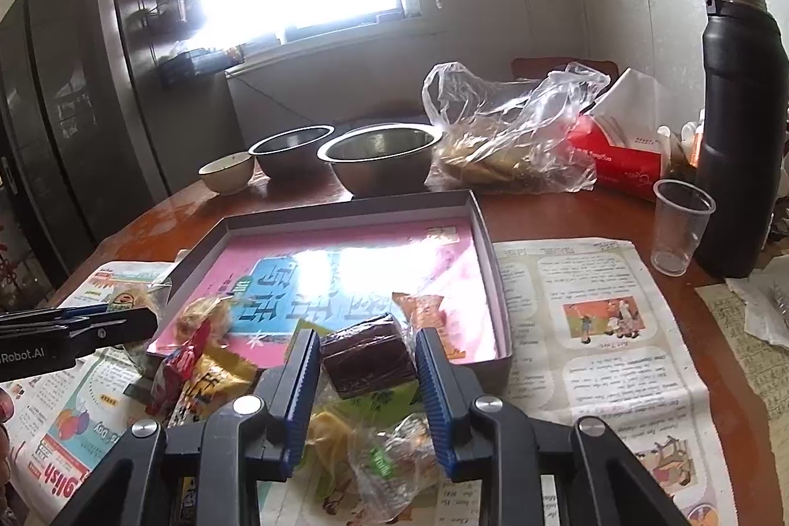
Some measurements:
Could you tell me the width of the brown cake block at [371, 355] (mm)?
28

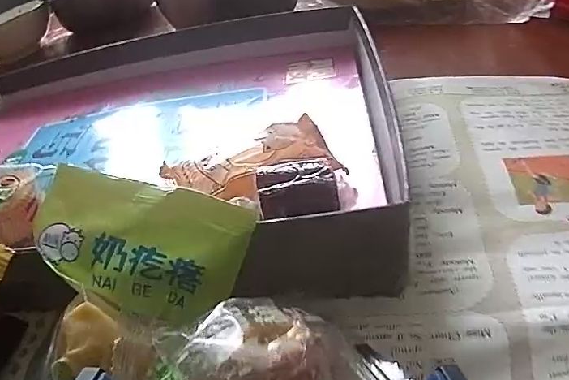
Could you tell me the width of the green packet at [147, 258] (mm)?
43

